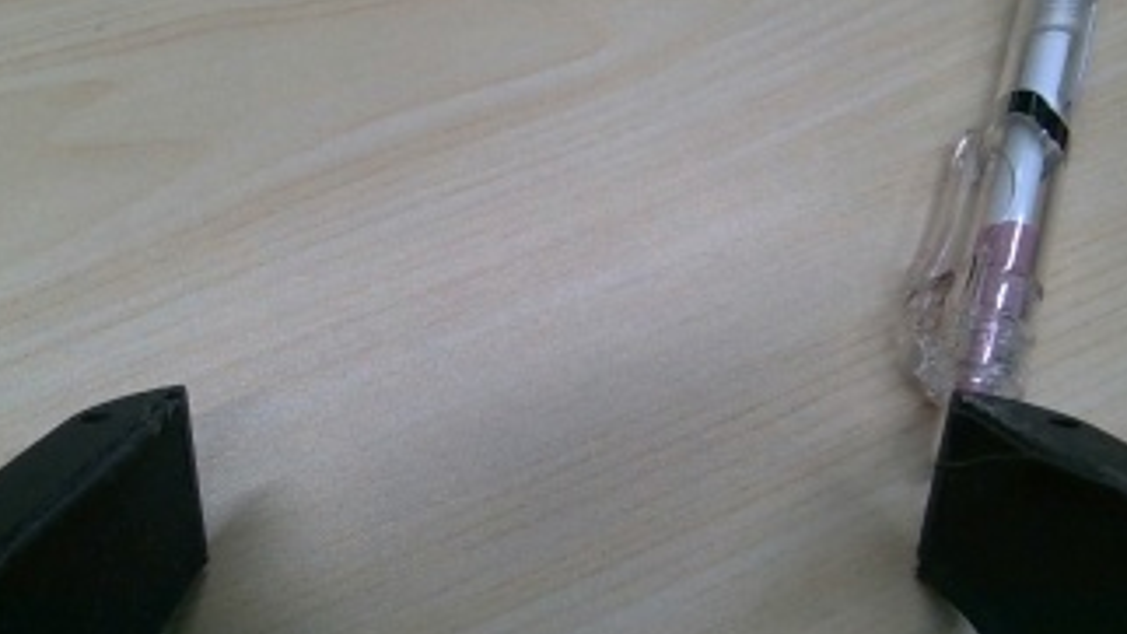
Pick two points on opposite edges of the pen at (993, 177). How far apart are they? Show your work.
Physical span ≈ 1.5 cm
Edge pixels: (947, 166), (1049, 190)
Span in pixels = √((1049 - 947)² + (190 - 166)²) = 105 px
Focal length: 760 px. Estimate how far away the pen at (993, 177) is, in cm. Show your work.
Distance from the camera = focal length · physical span / span in pixels = 760 · 1.5 / 105 = 10.9 cm
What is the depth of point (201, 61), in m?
0.138
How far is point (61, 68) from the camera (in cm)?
13.8
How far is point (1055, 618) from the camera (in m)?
0.071
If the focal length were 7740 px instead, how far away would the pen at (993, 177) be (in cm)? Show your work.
Distance from the camera = focal length · physical span / span in pixels = 7740 · 1.5 / 105 = 110.6 cm
